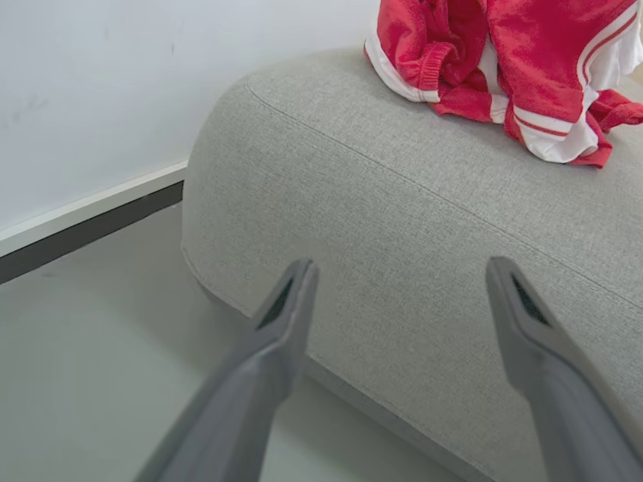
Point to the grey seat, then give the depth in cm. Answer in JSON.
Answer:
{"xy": [615, 253], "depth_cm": 29.2}

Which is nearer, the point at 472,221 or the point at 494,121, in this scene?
the point at 472,221

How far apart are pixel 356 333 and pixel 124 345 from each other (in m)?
0.31

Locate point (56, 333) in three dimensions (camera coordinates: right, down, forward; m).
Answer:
(-0.306, 0.108, 0.533)

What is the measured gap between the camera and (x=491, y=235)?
307mm

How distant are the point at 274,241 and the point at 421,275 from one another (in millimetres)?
140

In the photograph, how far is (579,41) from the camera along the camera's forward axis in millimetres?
299

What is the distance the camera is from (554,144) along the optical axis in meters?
0.34

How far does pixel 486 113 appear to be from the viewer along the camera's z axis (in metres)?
0.37

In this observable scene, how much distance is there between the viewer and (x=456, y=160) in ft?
1.11

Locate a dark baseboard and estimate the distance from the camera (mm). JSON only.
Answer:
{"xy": [15, 262], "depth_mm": 566}

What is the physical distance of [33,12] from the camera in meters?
0.44

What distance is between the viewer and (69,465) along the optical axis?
430 millimetres

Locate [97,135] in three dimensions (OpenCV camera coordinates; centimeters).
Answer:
(-28.0, -13.4, 57.2)

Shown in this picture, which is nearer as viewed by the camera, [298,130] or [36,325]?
[298,130]

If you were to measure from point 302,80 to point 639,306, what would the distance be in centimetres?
34.3

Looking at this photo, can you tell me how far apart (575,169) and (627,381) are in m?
0.19

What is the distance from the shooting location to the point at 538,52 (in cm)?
31.8
